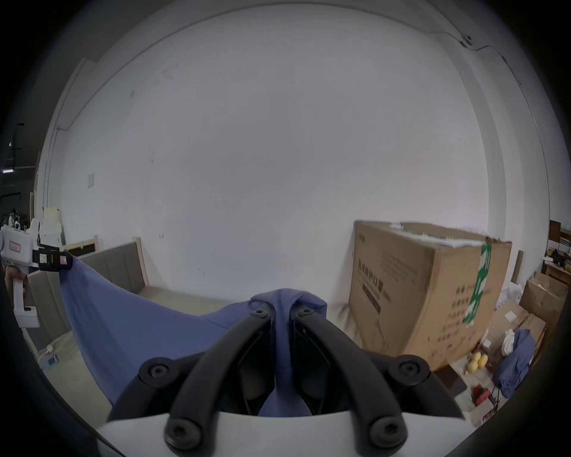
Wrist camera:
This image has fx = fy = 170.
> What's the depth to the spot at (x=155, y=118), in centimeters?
87.1 cm
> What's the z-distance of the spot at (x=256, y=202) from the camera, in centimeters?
90.8 cm
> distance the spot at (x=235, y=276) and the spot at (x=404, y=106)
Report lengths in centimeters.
156.1 cm
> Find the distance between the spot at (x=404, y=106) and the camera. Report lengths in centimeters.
72.4 cm
